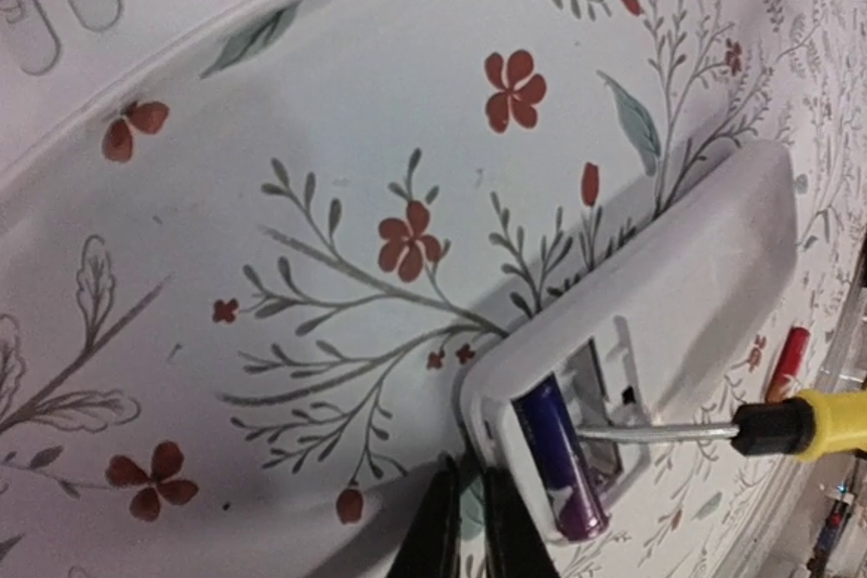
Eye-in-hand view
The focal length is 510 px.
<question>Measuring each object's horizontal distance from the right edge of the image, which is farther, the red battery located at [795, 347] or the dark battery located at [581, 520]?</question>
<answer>the dark battery</answer>
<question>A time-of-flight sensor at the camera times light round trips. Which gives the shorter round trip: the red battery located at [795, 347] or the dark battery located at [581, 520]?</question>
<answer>the dark battery</answer>
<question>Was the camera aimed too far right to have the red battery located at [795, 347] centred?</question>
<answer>no</answer>
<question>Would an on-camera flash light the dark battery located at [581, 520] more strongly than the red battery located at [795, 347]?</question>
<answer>yes</answer>
